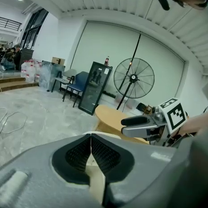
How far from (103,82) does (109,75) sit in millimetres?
157

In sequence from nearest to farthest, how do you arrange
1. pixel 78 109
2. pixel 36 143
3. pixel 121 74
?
pixel 36 143 < pixel 121 74 < pixel 78 109

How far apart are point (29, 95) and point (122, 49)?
263.8 cm

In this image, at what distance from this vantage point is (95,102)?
1371mm

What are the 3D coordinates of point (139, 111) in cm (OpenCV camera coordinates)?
(111.9, 22.9, 208.1)

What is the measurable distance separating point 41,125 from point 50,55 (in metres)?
2.467

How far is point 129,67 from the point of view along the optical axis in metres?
1.218

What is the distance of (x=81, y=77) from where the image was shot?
5.173 ft

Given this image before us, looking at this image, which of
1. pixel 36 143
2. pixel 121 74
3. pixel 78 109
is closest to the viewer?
pixel 36 143

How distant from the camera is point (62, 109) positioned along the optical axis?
1153mm

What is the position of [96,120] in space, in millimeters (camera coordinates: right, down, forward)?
(-142, 352, 1368)

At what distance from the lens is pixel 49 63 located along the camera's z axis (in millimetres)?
1207

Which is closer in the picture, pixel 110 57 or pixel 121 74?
pixel 121 74

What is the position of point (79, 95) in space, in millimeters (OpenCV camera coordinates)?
(-735, -247, 1962)

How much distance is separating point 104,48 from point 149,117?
7.053ft

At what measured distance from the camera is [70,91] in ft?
6.410

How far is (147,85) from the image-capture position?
1166mm

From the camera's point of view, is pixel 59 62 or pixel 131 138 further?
pixel 59 62

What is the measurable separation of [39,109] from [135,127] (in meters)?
1.330

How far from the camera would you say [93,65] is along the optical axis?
1146mm

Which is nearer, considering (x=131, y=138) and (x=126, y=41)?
(x=131, y=138)

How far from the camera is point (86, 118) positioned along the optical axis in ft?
4.190

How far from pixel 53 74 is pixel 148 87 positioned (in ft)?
7.244
